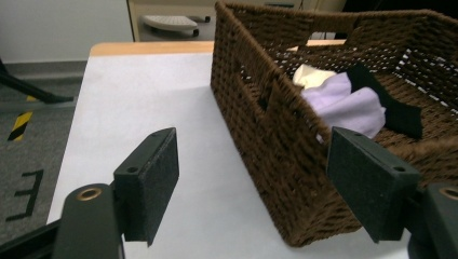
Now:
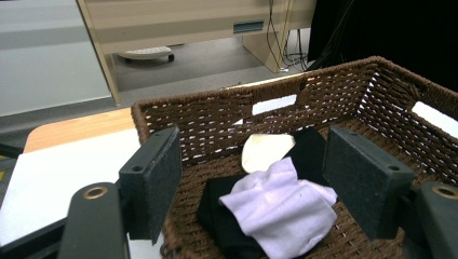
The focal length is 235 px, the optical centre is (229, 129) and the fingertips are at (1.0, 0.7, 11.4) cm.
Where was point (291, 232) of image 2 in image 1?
[345, 127]
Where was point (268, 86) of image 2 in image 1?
[328, 16]
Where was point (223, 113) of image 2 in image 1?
[283, 35]
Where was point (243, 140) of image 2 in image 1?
[294, 68]
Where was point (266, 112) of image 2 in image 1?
[318, 46]
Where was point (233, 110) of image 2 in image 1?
[293, 34]
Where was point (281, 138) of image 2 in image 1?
[328, 73]
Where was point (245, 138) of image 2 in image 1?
[297, 66]
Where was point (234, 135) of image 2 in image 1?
[288, 60]
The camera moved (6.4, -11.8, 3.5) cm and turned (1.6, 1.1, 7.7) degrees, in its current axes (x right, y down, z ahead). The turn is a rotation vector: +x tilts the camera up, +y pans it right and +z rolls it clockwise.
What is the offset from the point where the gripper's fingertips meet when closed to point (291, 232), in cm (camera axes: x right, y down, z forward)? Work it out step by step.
Same point in image 1: (345, 127)
Lens distortion: small
Without the rotation = (345, 127) rotated by (-1.6, -1.1, -7.7) degrees = (339, 118)
Disparity in y = 118 - 232 = -114 px
Pixels from centre = 118 - 129 = -11 px
Depth = (focal length × move down - pixels from centre × move ahead) / disparity = (235 × (-11.8) - (-11) × 3.5) / (-114) = (-2773 - (-38.5)) / (-114) = -2734.5 / (-114) = 24.0 cm
Right of the camera = (x - centre x) × depth / focal length = (291 - 229) × 24.0 / 235 = 6.3 cm
Down from the camera = (y - centre y) × depth / focal length = (232 - 129) × 24.0 / 235 = 10.5 cm
From the fingertips = (right, down, depth) - fingertips = (6.3, 10.5, 24.0) - (1.0, 0.7, 11.4) = (5.3, 9.8, 12.6) cm
Would the fingertips close on that exact spot? no
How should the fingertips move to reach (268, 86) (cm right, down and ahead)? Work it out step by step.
Same point in image 1: (328, 16)
Lens distortion: small
Without the rotation = (328, 16) rotated by (-1.6, -1.1, -7.7) degrees = (306, 13)
Disparity in y = 13 - 86 = -73 px
Pixels from centre = 13 - 129 = -116 px
Depth = (focal length × move down - pixels from centre × move ahead) / disparity = (235 × (-11.8) - (-116) × 3.5) / (-73) = (-2773 - (-406)) / (-73) = -2367 / (-73) = 32.4 cm
Right of the camera = (x - centre x) × depth / focal length = (268 - 229) × 32.4 / 235 = 5.4 cm
Down from the camera = (y - centre y) × depth / focal length = (86 - 129) × 32.4 / 235 = -5.9 cm
From the fingertips = (right, down, depth) - fingertips = (5.4, -5.9, 32.4) - (1.0, 0.7, 11.4) = (4.4, -6.6, 21.0) cm
Would the fingertips close on that exact spot? no
